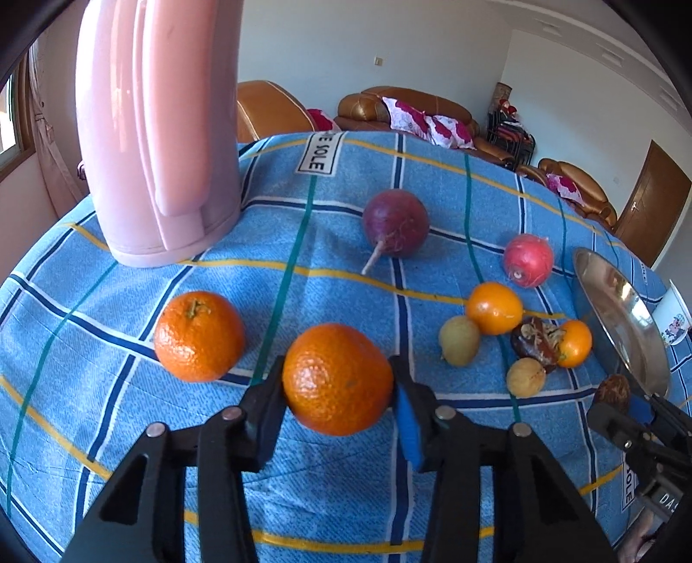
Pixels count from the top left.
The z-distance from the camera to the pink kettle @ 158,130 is 7.0 cm.
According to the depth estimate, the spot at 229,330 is 11.4 cm from the camera.
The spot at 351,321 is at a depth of 15.4 cm.
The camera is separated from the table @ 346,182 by 22.3 cm.
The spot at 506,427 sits 11.8 cm from the camera.
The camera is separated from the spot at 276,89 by 89.8 cm.
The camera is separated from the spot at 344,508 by 8.7 cm.
